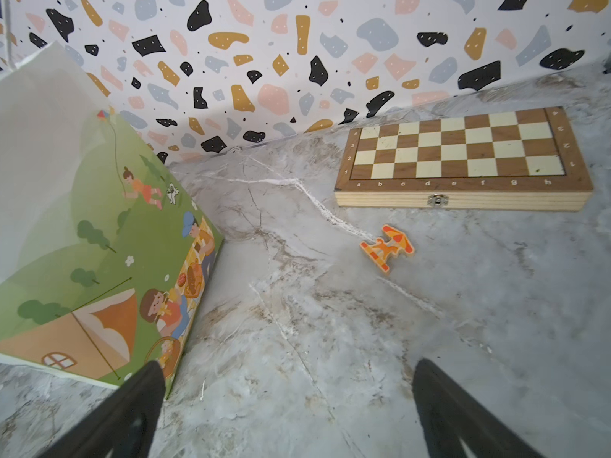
Relative to where the hand is now, is the chessboard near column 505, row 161 left or right? Answer in JSON.

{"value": "right"}

I'd like the distance from the camera to the chessboard. Answer in m. Answer in JSON.

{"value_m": 0.273}

